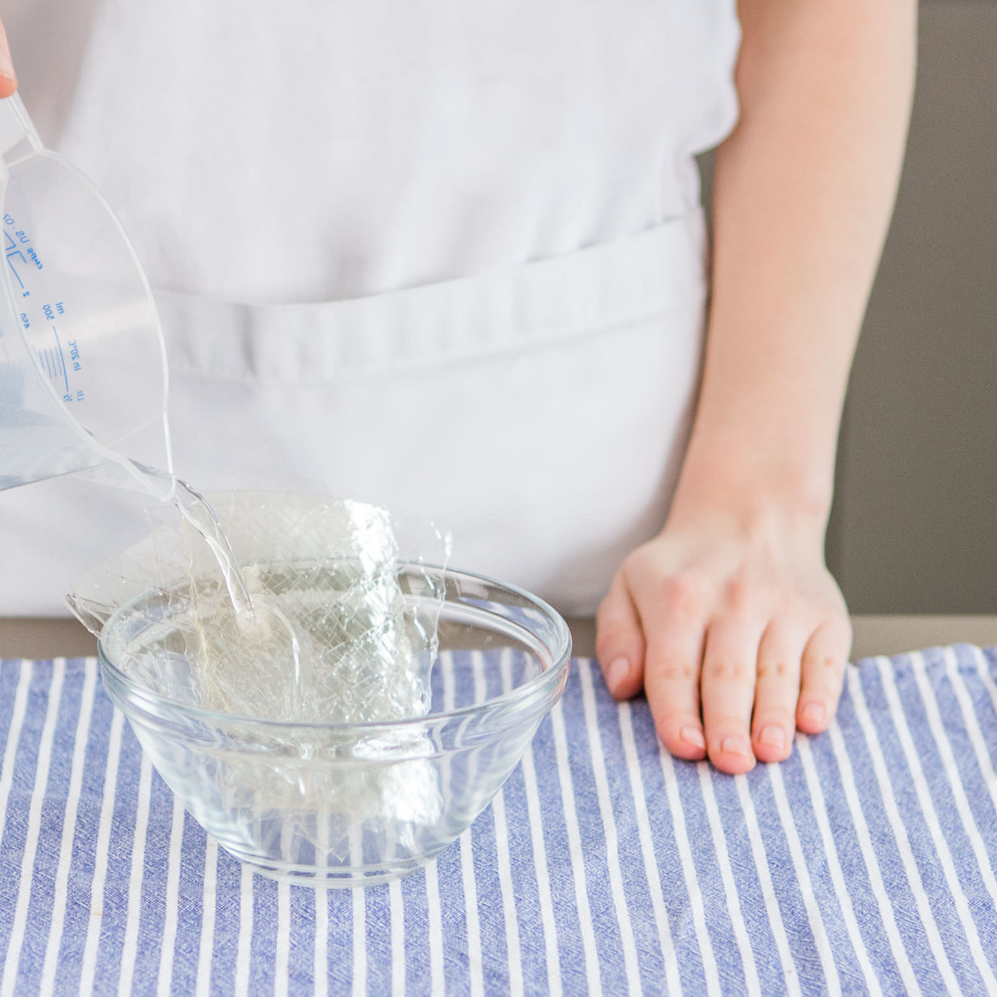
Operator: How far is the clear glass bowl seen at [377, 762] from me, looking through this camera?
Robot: Looks like 66.7cm.
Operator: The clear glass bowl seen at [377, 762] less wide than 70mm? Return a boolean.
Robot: False
